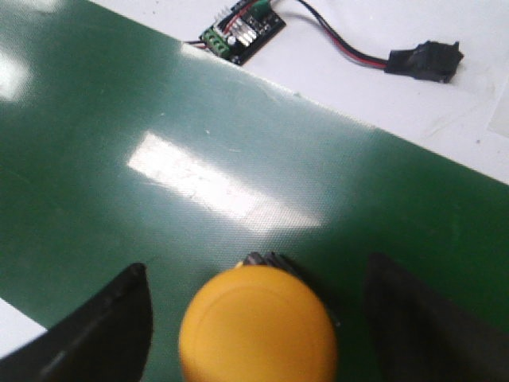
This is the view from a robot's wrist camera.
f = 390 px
Query: How far are you from the yellow button? Measure from the fingertips. (in centimeters) Number only.
Result: 1.4
